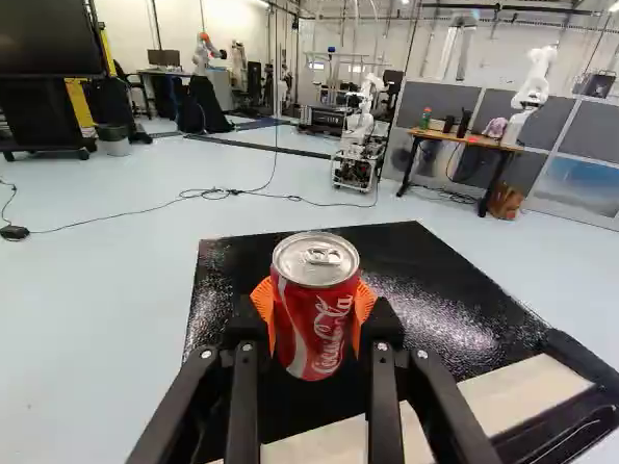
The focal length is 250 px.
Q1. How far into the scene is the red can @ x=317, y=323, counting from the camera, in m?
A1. ~0.17 m

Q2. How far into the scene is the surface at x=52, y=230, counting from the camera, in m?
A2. ~1.86 m

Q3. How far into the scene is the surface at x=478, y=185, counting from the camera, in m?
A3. ~3.01 m

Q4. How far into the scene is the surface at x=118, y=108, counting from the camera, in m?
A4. ~3.55 m

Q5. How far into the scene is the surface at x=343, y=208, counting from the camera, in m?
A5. ~2.57 m

